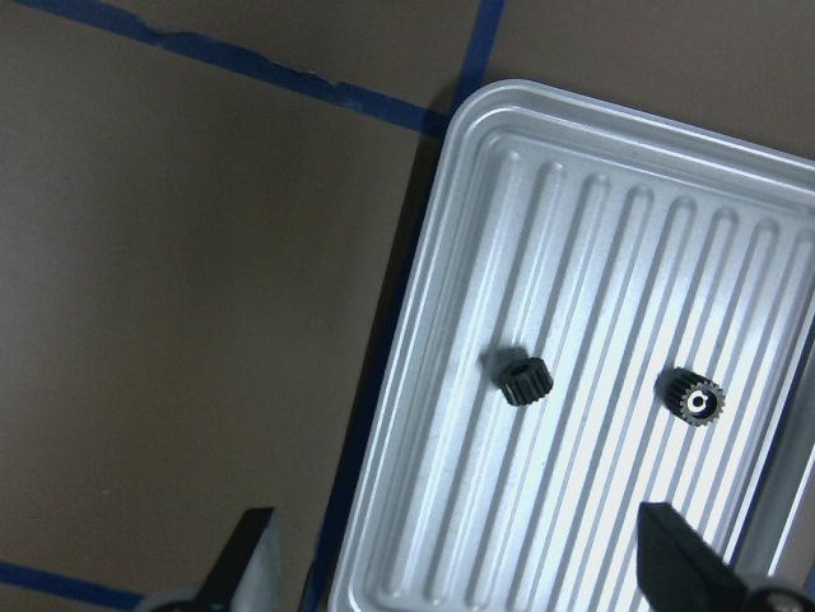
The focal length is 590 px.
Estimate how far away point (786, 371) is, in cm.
26.9
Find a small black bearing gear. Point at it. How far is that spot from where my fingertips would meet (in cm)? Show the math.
Where the fingertips would meet: pixel (453, 519), depth ≈ 16.0 cm
Small black bearing gear: pixel (694, 398), depth ≈ 25.9 cm
Ahead = object depth - fingertip depth = 25.9 - 16.0 = 9.9 cm
Right of the fingertips ≈ 11.2 cm
Down from the fingertips ≈ -1.7 cm
Straight-line distance = √(ahead² + right² + down²) = √(9.9² + 11.2² + (-1.7)²) = 15.0 cm
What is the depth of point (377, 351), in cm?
25.6
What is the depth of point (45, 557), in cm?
25.9
